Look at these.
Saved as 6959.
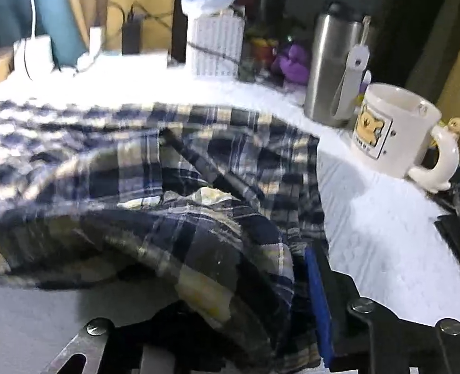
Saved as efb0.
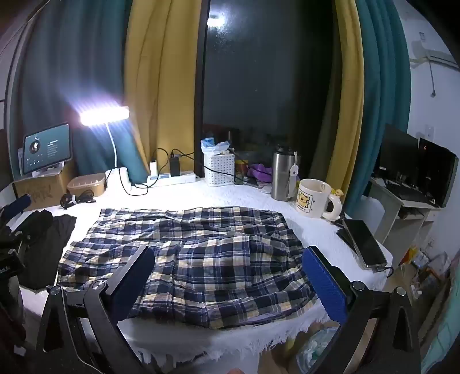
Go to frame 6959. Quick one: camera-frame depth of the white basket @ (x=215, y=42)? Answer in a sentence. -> The white basket @ (x=215, y=42) appears at a camera distance of 45.3 cm.
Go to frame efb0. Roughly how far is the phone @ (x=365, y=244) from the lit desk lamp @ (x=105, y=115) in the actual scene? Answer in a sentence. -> Measured point to point, the phone @ (x=365, y=244) and the lit desk lamp @ (x=105, y=115) are 77.5 cm apart.
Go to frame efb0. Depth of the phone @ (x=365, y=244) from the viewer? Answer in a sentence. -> By my estimate, the phone @ (x=365, y=244) is 31.4 cm from the camera.
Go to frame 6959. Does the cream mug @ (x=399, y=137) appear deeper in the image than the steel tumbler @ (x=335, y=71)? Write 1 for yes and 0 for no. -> 0
